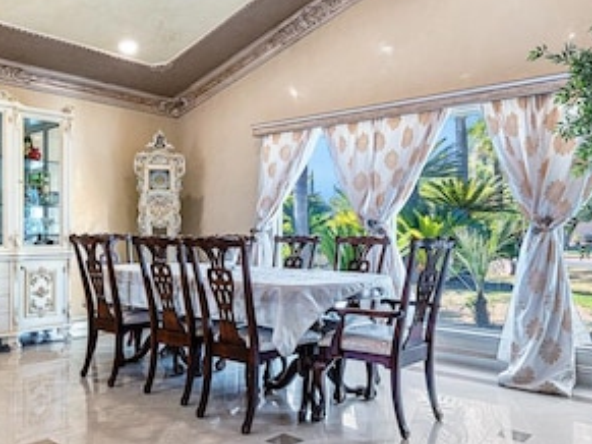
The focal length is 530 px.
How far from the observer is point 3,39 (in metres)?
4.71

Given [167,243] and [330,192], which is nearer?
[167,243]

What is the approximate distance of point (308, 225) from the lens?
5.35 m

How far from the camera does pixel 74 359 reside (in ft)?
14.2

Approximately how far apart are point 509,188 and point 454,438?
1993 mm

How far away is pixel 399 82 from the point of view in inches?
176

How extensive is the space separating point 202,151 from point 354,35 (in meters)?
2.23

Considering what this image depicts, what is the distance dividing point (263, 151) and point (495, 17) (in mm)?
2409

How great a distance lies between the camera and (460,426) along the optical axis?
289cm

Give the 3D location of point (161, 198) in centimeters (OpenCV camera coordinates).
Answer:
(-142, -24, 565)

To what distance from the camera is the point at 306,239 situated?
425 cm

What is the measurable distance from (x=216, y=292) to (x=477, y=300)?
235cm

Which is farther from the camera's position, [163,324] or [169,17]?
[169,17]

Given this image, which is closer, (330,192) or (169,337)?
(169,337)

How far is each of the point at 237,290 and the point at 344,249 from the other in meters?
1.69

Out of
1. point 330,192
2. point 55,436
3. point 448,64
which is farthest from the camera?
point 330,192

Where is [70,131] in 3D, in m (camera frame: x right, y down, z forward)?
(-2.11, -0.84, 5.02)

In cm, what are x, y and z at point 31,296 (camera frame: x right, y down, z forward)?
(-236, 67, 475)

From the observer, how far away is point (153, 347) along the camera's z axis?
11.3ft

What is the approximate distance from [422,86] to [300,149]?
1.30 m

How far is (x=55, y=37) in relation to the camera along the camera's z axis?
4.83 meters

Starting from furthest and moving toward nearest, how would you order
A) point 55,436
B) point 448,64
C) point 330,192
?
point 330,192 → point 448,64 → point 55,436

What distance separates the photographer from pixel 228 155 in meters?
5.82
